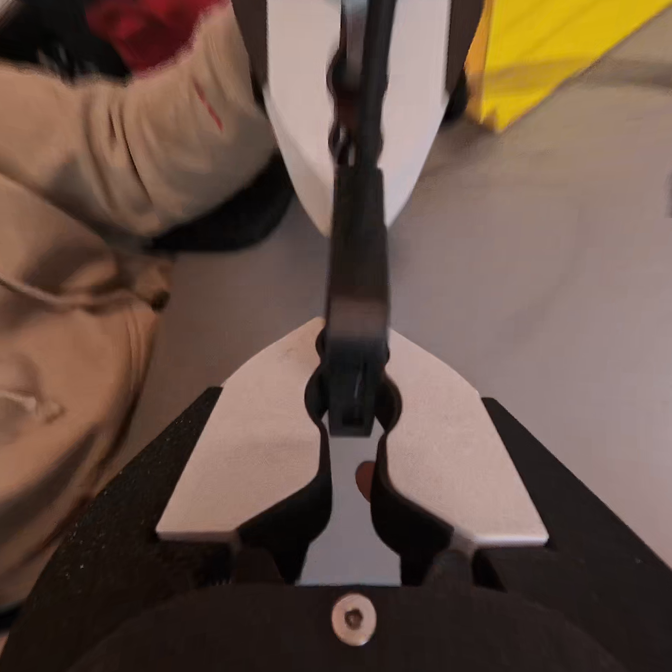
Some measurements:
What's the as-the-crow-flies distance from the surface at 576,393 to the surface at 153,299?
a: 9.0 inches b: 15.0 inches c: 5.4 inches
b
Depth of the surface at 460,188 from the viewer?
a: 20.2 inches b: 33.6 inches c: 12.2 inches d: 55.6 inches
c
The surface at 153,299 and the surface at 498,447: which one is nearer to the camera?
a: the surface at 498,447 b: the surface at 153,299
a
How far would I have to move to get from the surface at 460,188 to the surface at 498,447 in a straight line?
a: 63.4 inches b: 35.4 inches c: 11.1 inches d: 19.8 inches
c
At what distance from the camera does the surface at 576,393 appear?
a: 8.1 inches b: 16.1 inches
a
